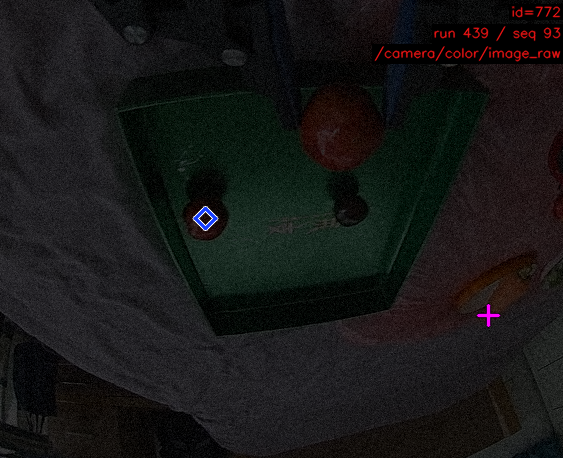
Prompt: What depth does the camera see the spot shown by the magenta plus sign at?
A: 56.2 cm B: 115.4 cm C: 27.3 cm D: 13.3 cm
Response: A

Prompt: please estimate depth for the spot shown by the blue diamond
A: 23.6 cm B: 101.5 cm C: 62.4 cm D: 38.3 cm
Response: A

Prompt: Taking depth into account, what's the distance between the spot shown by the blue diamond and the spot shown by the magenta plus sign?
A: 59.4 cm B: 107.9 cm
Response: A

